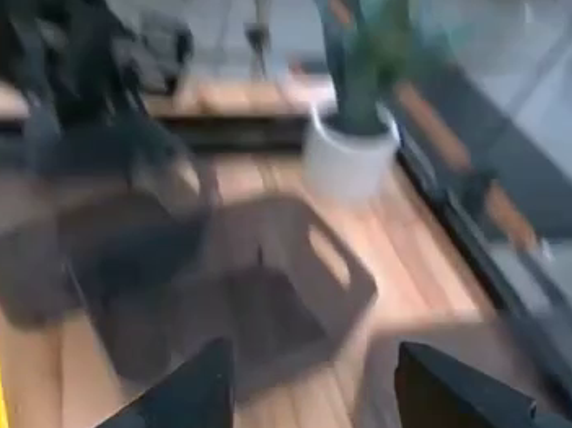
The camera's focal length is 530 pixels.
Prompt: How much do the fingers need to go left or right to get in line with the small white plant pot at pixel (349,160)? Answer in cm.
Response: right by 6.6 cm

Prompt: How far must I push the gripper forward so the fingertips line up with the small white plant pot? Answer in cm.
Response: 44.2 cm

